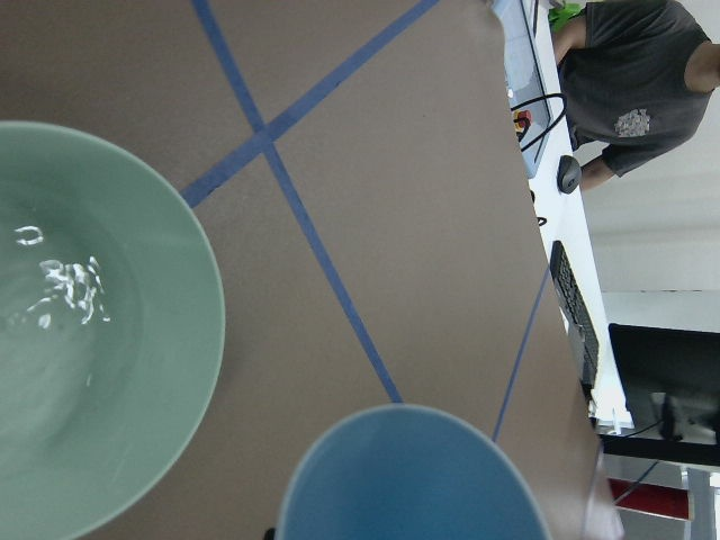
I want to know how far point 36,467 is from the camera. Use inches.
Roughly 6.9 in
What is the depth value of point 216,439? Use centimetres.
Roughly 24.8 cm
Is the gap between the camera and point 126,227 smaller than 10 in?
Yes
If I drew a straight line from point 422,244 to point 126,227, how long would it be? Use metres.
Roughly 0.272 m
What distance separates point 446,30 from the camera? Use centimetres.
Roughly 47.3 cm
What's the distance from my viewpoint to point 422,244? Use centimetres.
Roughly 42.5 cm
